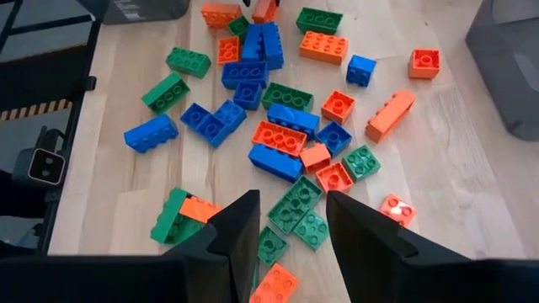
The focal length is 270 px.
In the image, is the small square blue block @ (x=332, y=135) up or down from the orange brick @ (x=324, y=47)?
down
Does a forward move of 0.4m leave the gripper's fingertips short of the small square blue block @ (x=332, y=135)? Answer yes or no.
No
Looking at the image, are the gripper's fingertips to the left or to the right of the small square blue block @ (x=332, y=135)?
left
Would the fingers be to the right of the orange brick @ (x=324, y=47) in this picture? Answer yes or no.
No
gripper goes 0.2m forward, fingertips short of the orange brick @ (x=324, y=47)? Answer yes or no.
Yes
